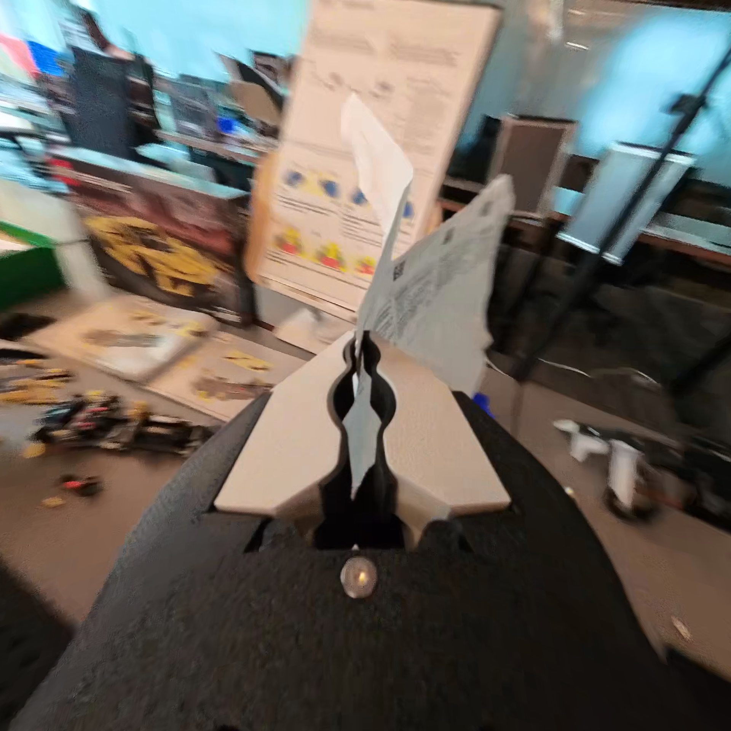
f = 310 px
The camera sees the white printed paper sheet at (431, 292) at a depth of 148mm.
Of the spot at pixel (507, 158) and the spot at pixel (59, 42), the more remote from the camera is the spot at pixel (59, 42).
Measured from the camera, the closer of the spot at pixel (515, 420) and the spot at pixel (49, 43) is the spot at pixel (515, 420).
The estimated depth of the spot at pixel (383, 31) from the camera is 448mm.
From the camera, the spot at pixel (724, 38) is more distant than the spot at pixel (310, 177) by 2153mm.
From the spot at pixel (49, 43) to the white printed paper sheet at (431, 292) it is 6858mm.
